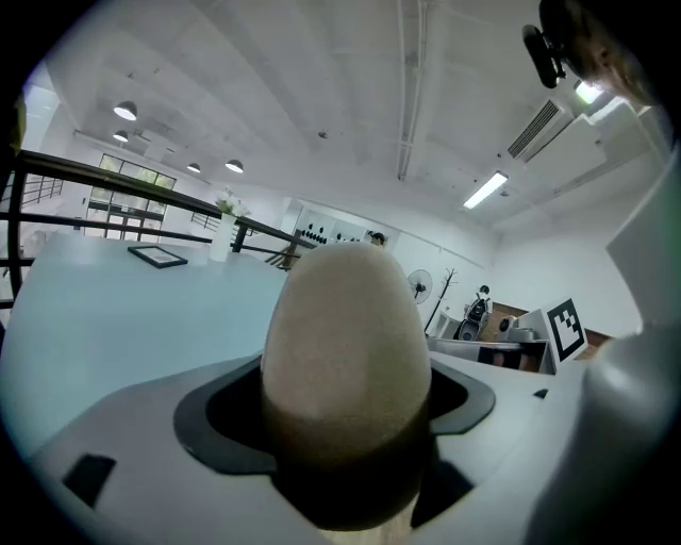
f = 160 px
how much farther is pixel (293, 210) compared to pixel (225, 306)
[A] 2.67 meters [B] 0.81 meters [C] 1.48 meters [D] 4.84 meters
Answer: D
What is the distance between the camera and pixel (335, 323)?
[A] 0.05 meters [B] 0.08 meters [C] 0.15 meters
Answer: B
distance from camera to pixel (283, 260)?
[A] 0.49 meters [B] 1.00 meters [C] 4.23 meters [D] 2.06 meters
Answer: C
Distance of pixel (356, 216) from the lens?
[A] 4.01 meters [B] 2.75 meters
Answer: A
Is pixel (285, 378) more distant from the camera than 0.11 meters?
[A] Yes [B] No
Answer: B
